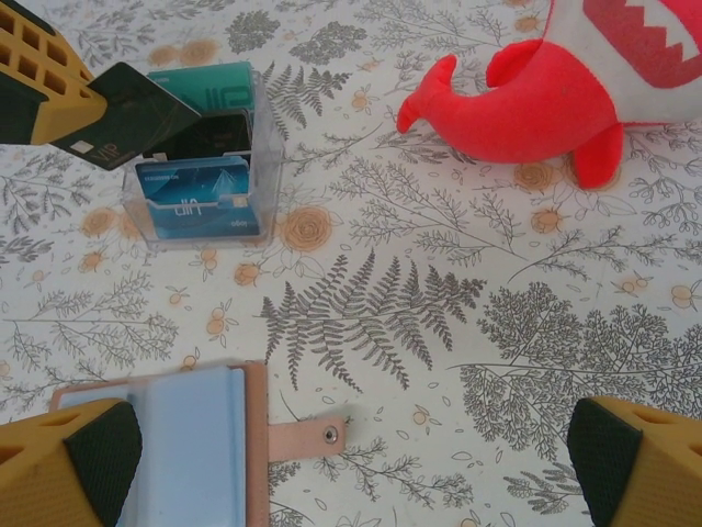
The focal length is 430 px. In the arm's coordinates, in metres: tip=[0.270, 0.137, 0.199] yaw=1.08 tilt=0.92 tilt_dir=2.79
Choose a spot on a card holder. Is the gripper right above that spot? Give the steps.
Card holder: at (315, 438)
Where the gripper would land: (411, 451)
Offset right in the image ≈ -0.058 m
Offset up in the image ≈ 0.009 m
Image right, in the arm's axes = (cos(yaw), sin(yaw)) = (cos(1.08), sin(1.08)) = (0.471, 0.882)
Image up, in the arm's axes = (-sin(yaw), cos(yaw)) = (-0.882, 0.471)
Move = offset right * image right + offset up * image up = -0.058 * (0.471, 0.882) + 0.009 * (-0.882, 0.471) = (-0.035, -0.047) m
Goal = tip + move = (0.270, 0.137) + (-0.035, -0.047) = (0.235, 0.090) m
Distance to move = sqrt((-0.035)^2 + (-0.047)^2) = 0.059 m
Lined up (within 0.02 m)? 0.059 >= 0.02, so no
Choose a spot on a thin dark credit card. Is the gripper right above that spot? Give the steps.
Thin dark credit card: at (143, 115)
Where the gripper would land: (411, 451)
Offset right in the image ≈ -0.137 m
Offset up in the image ≈ 0.177 m
Image right, in the arm's axes = (cos(yaw), sin(yaw)) = (cos(1.08), sin(1.08)) = (0.471, 0.882)
Image up, in the arm's axes = (-sin(yaw), cos(yaw)) = (-0.882, 0.471)
Move = offset right * image right + offset up * image up = -0.137 * (0.471, 0.882) + 0.177 * (-0.882, 0.471) = (-0.221, -0.037) m
Goal = tip + move = (0.270, 0.137) + (-0.221, -0.037) = (0.049, 0.100) m
Distance to move = sqrt((-0.221)^2 + (-0.037)^2) = 0.224 m
Lined up (within 0.02 m)? 0.224 >= 0.02, so no
